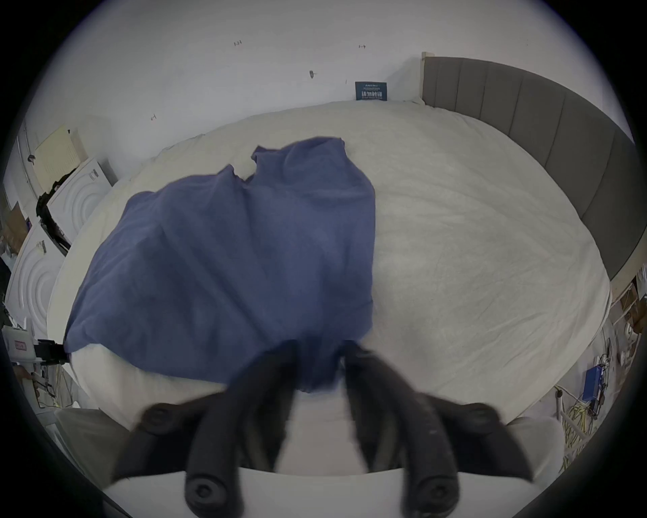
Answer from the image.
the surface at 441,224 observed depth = 19.4 cm
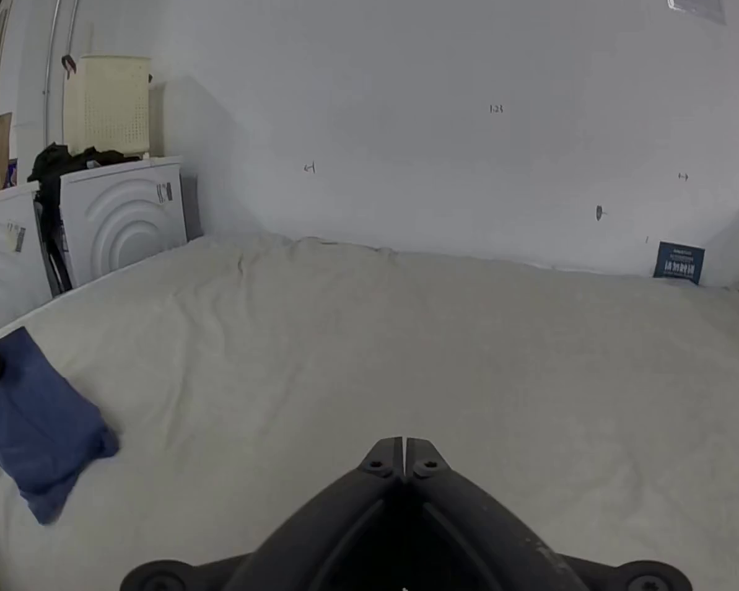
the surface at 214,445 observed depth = 35.7 cm
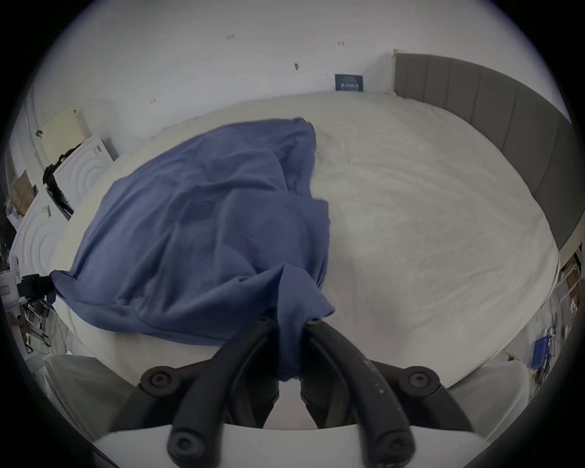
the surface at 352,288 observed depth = 13.3 cm
